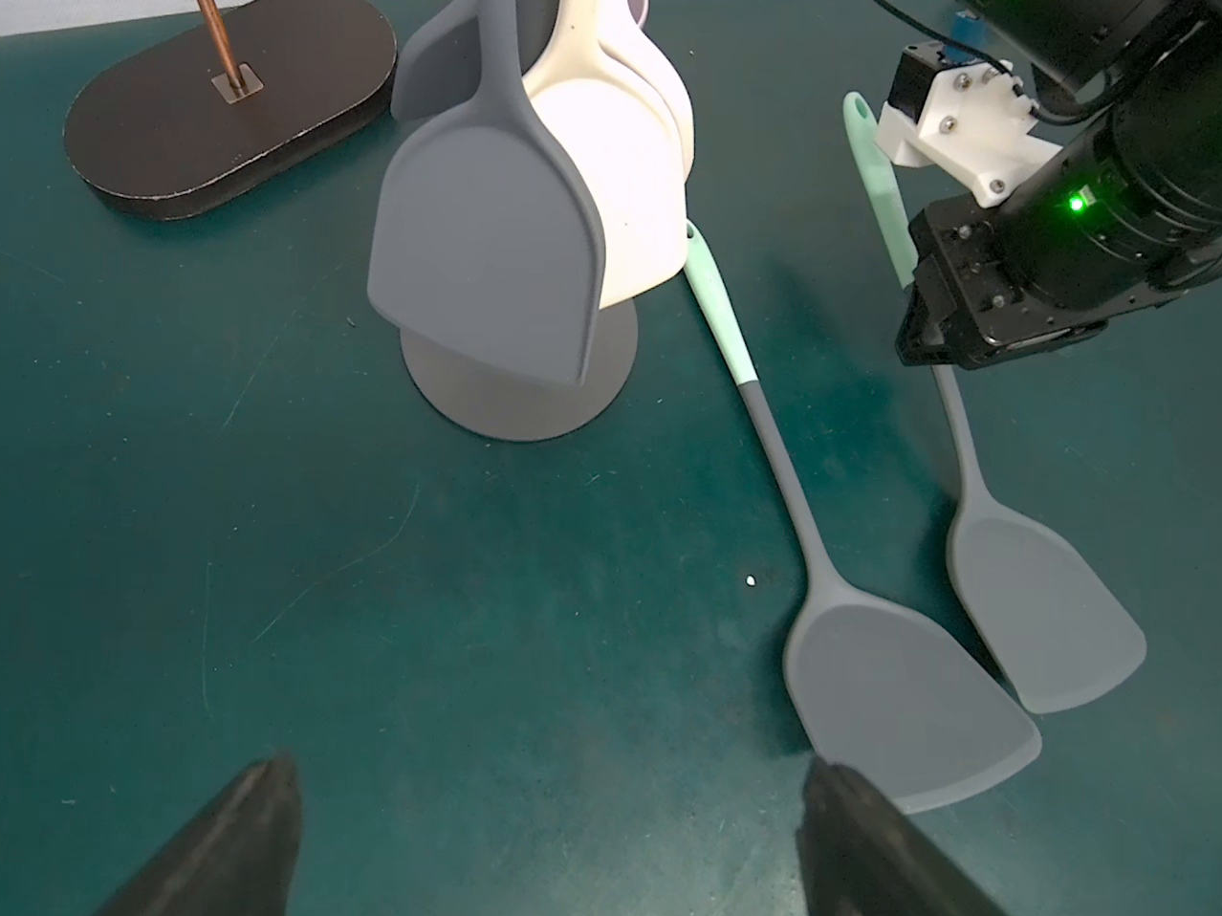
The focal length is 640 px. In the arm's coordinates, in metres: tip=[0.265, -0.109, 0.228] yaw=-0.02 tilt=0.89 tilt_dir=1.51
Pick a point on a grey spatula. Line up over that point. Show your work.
Grey spatula: at (486, 261)
Spot straight below the gripper: (526, 766)
Error right in the picture ≈ -0.017 m
Error up in the picture ≈ 0.160 m
Picture right, in the arm's axes = (cos(yaw), sin(yaw)) = (cos(-0.02), sin(-0.02)) = (1.000, -0.020)
Picture up, in the arm's axes = (-sin(yaw), cos(yaw)) = (0.020, 1.000)
Move = error right × picture right + error up × picture up = -0.017 × (1.000, -0.020) + 0.160 × (0.020, 1.000) = (-0.014, 0.160) m
Goal = tip + move = (0.265, -0.109) + (-0.014, 0.160) = (0.251, 0.051) m
Length of the move = √((-0.014)² + 0.160²) = 0.161 m
Lined up before moving (within 0.02 m)? 0.161 ≥ 0.02, so no
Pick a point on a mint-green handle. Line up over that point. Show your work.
Mint-green handle: at (703, 273)
Spot straight below the gripper: (526, 766)
Error right in the picture ≈ 0.105 m
Error up in the picture ≈ 0.251 m
Picture right, in the arm's axes = (cos(yaw), sin(yaw)) = (cos(-0.02), sin(-0.02)) = (1.000, -0.020)
Picture up, in the arm's axes = (-sin(yaw), cos(yaw)) = (0.020, 1.000)
Move = error right × picture right + error up × picture up = 0.105 × (1.000, -0.020) + 0.251 × (0.020, 1.000) = (0.110, 0.249) m
Goal = tip + move = (0.265, -0.109) + (0.110, 0.249) = (0.375, 0.140) m
Length of the move = √(0.110² + 0.249²) = 0.272 m
Lined up before moving (within 0.02 m)? 0.272 ≥ 0.02, so no
